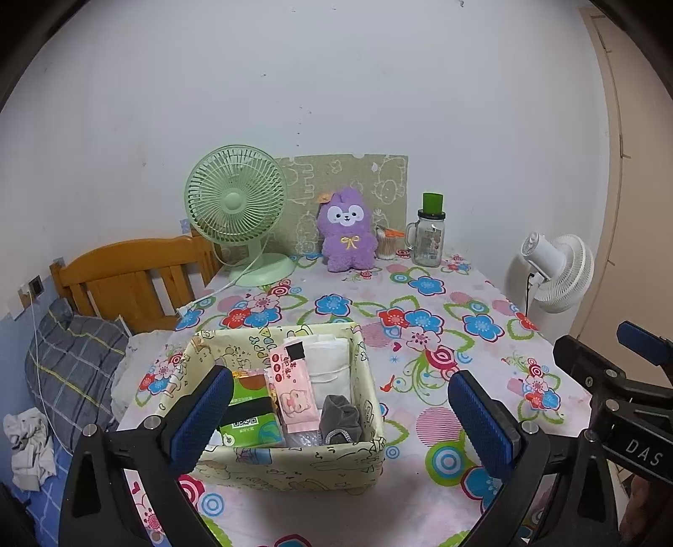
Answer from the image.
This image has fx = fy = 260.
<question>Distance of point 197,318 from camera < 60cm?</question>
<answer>yes</answer>
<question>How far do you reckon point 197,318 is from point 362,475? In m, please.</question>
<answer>Around 0.448m, point to point.</answer>
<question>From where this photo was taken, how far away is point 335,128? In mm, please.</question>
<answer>Depth: 594mm.</answer>
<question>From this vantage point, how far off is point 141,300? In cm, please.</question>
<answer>Depth: 74.5cm.</answer>
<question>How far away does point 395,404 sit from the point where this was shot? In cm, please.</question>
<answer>Roughly 29.8cm from the viewpoint.</answer>
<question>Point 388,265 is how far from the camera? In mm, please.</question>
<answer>It's 663mm away.</answer>
